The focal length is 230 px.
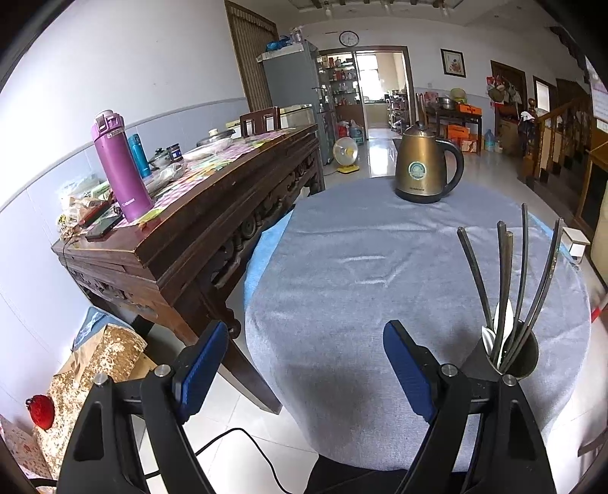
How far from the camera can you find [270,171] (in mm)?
610

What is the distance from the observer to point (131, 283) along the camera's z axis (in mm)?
331

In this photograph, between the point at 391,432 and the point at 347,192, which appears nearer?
the point at 391,432

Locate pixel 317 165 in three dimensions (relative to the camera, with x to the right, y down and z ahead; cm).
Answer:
(6.4, -44.9, 104.1)

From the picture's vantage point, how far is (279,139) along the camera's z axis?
681 mm

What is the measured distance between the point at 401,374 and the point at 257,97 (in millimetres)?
3057

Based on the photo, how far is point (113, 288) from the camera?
0.45 metres

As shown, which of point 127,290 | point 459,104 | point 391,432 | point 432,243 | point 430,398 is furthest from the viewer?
point 459,104

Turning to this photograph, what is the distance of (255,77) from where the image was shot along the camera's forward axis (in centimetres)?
218.4

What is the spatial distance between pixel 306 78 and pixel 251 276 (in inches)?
115.99

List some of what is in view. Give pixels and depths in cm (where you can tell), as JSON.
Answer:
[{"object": "bronze electric kettle", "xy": [424, 169], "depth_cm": 55.2}, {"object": "purple flask", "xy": [120, 167], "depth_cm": 29.2}, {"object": "dark wooden sideboard", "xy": [182, 224], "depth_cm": 33.3}, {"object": "holder", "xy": [522, 357]}]

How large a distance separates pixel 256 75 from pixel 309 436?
325.4 cm

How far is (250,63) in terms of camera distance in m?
2.03

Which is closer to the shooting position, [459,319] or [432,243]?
[459,319]

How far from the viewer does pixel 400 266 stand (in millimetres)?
428

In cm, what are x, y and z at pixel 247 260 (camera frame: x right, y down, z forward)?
(-13.3, -0.1, 54.0)

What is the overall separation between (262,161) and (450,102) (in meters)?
4.04

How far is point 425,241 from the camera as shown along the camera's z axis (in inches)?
18.58
